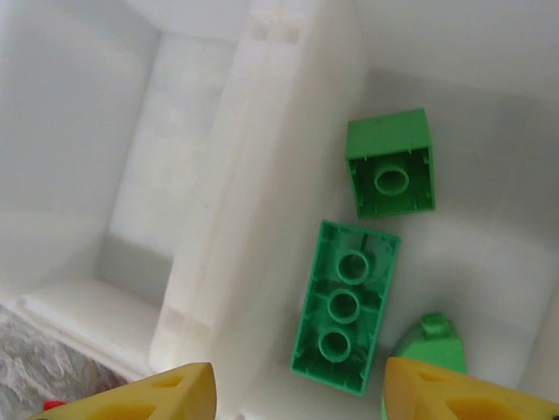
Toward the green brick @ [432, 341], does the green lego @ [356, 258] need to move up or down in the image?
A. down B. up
A.
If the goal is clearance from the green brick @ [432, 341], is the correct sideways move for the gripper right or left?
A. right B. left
B.
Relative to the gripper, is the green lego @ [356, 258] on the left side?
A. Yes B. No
B.
